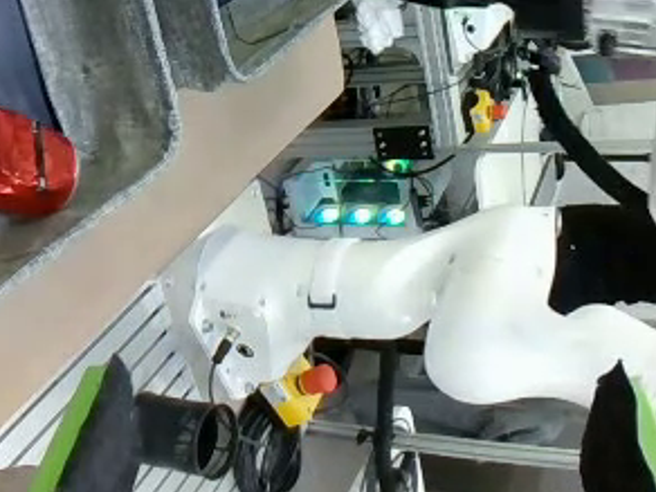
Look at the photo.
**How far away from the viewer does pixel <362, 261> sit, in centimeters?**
92 centimeters

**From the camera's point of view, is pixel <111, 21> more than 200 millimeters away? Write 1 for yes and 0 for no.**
1

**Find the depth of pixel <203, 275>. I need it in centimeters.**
94 centimeters

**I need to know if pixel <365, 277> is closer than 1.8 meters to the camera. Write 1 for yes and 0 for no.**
1

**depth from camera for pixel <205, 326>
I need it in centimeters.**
96 centimeters

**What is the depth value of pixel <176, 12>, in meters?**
0.58 meters

